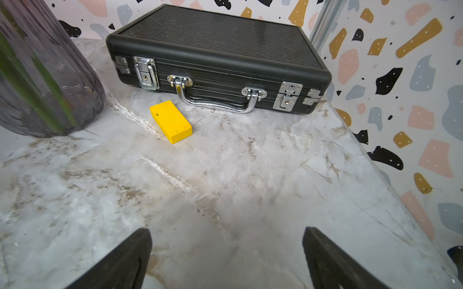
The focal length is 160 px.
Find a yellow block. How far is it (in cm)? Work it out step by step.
Position in the image: (171, 121)
Edges: (159, 103), (184, 138)
Apparent span = √((184 - 159)² + (138 - 103)²) = 43 px
Physical span ≈ 5.9 cm
Distance from the camera = focal length × physical span / apparent span = 160 × 5.9 / 43 = 22.0 cm
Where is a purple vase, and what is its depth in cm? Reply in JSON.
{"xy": [45, 75], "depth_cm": 14.5}
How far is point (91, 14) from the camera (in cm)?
33.8
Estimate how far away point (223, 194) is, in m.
0.172
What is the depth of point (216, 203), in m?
0.166
